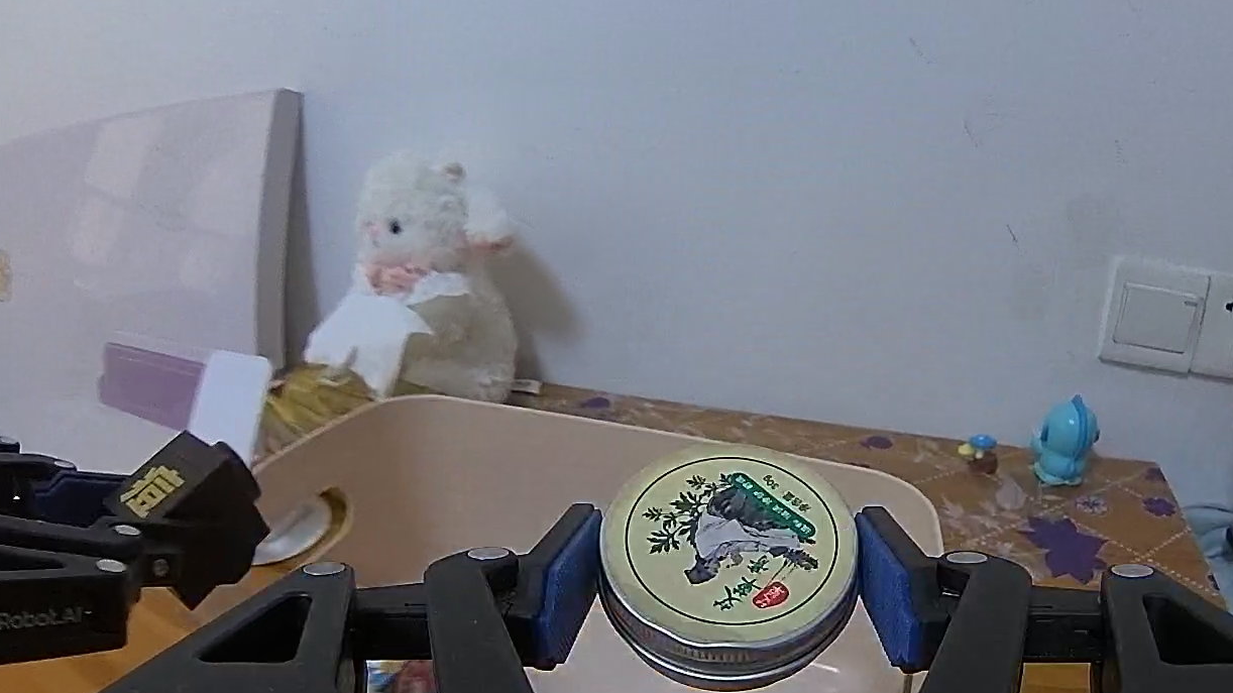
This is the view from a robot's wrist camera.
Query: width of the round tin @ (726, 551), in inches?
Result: 1.6 in
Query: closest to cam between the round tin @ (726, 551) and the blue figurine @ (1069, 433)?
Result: The round tin
